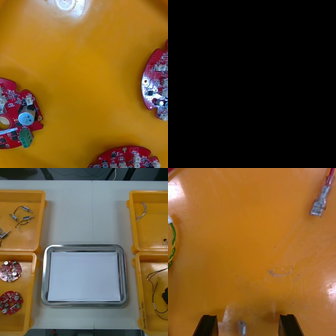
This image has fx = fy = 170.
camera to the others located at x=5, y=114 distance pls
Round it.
Somewhere near 18 centimeters.
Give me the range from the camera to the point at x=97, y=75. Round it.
Somewhere near 19 centimeters.
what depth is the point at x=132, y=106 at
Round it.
Close to 20 centimeters.
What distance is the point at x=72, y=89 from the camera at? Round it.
Its depth is about 19 centimeters.
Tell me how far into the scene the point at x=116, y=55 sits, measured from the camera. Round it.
It's 19 centimeters away.
